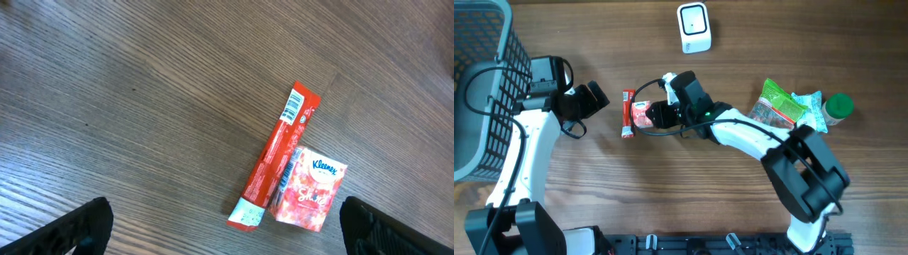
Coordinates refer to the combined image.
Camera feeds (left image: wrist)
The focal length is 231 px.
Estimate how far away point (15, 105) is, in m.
0.167
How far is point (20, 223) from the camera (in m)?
0.180
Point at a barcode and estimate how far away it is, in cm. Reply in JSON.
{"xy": [291, 109], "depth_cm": 22.3}
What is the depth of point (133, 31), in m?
0.181
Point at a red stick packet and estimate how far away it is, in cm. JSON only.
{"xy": [278, 157], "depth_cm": 22.3}
